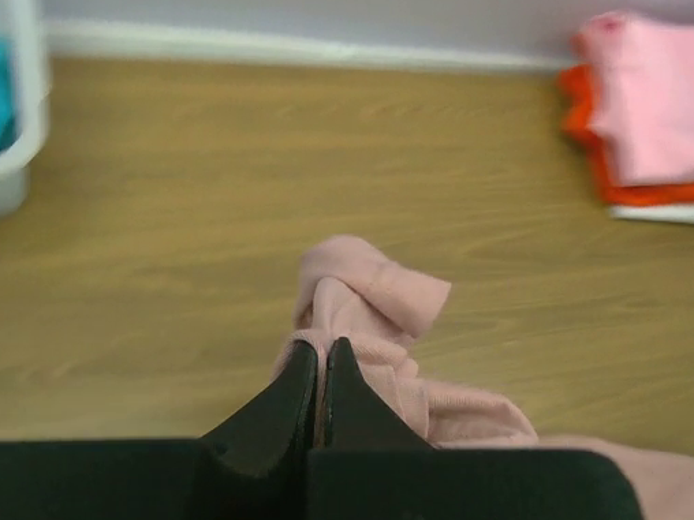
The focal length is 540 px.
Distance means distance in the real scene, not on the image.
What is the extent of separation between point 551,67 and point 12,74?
55.7cm

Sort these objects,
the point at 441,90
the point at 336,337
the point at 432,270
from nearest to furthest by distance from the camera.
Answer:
1. the point at 336,337
2. the point at 432,270
3. the point at 441,90

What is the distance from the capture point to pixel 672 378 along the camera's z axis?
0.492 m

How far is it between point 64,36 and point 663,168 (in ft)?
1.922

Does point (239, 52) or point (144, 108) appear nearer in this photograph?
point (144, 108)

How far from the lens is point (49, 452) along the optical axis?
33mm

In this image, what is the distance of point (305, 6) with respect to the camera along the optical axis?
545mm

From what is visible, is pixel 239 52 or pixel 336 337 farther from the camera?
pixel 239 52

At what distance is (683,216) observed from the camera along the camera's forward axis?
22.36 inches

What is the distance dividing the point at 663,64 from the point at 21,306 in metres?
0.630

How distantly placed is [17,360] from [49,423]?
0.170ft

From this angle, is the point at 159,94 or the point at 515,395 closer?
the point at 515,395

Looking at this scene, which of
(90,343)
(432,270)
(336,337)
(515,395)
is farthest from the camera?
(432,270)

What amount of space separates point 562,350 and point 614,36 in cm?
34.6

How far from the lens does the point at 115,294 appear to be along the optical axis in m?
0.408

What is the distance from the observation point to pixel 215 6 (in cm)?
53.0

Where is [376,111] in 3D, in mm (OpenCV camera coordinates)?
(30, -151, 550)

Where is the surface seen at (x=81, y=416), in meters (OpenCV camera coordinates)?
(-0.184, 0.109, 0.365)

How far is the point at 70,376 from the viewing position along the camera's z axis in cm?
37.5

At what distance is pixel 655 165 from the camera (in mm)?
526

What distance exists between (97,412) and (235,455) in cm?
34.7

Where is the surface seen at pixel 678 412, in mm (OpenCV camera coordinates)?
(303, 140, 477)

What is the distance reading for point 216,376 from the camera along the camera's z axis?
1.305 feet
